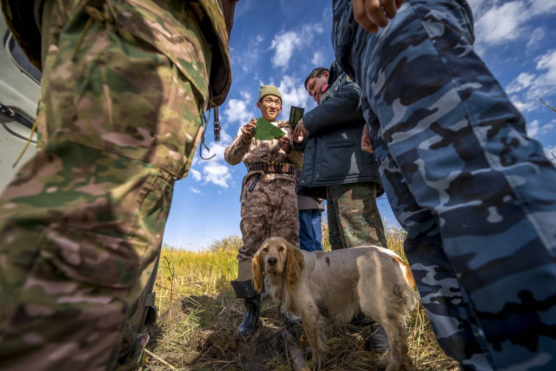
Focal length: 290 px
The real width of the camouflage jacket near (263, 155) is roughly 0.6 meters.
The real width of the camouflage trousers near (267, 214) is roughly 0.4 meters.
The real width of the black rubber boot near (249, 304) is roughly 0.1 meters.
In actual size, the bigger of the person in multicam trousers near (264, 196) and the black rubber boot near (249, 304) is the person in multicam trousers.
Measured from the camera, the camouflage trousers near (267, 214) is 2.1 meters away.
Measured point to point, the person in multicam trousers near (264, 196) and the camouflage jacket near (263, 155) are 0.3 meters apart.
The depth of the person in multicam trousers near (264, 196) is 2.1 meters.
